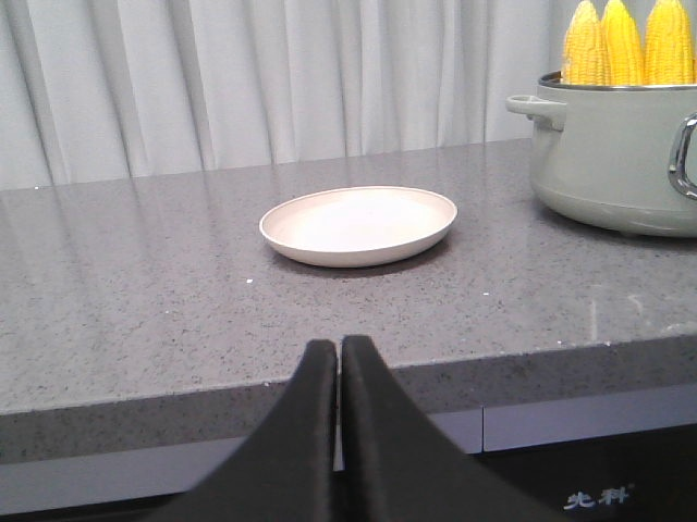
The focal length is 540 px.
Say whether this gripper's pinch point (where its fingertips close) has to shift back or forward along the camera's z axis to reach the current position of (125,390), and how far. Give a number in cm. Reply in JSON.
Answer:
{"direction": "forward", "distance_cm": 22.7}

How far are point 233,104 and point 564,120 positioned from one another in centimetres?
57.0

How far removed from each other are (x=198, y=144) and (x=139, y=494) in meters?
0.66

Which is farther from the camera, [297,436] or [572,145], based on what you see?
[572,145]

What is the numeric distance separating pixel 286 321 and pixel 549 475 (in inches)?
8.78

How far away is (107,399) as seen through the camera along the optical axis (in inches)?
13.40

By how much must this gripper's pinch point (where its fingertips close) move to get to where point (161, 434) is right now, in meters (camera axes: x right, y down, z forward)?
(-0.113, 0.095, 0.230)

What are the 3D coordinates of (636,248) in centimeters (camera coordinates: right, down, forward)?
(26.1, 0.7, 47.4)

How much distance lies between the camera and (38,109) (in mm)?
906

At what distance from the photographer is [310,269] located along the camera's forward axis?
0.50 meters

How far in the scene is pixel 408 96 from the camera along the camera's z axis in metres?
0.93

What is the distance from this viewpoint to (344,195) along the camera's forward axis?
62.9cm

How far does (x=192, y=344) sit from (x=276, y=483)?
0.34 meters

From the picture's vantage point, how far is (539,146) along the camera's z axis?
538 mm

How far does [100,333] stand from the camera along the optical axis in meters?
0.42

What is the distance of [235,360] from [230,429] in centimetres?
4.4

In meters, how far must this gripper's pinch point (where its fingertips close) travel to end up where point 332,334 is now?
0.27

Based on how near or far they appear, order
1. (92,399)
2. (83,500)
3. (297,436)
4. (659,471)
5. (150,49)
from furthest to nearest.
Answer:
(150,49)
(659,471)
(83,500)
(92,399)
(297,436)

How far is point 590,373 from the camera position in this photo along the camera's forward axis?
0.36 m

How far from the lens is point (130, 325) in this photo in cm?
42.9

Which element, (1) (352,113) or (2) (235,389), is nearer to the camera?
(2) (235,389)

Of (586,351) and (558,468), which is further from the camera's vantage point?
(558,468)

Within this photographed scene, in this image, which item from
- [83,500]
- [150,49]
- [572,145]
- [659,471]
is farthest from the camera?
[150,49]

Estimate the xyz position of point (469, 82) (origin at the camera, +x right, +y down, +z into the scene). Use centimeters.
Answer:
(22.7, -26.9, 91.7)

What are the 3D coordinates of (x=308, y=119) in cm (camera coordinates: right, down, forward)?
(-4.7, -20.6, 91.5)

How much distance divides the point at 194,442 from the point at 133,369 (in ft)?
0.21

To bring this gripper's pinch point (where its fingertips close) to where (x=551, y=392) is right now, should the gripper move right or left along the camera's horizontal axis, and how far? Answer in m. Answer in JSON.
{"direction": "right", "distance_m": 0.142}
